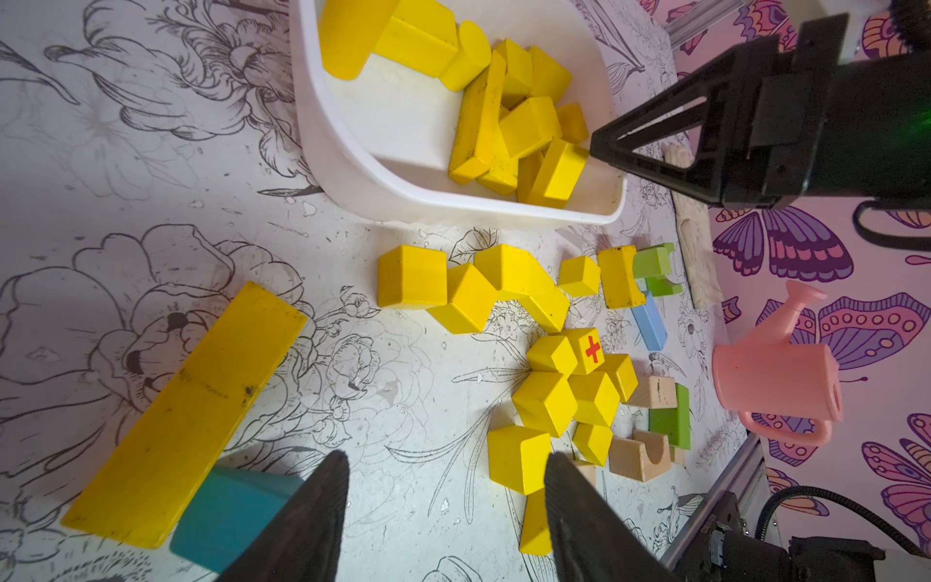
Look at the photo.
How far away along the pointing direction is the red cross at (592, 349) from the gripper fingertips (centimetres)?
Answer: 15.0 centimetres
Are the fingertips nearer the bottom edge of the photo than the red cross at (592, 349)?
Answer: yes
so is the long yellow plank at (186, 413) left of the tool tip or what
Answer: yes
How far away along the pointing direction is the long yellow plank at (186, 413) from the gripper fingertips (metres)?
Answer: 0.027 metres
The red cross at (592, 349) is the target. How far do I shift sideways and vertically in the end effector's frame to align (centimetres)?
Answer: 11.5 centimetres to the right / 7.4 centimetres down
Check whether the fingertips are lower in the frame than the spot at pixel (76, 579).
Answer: no
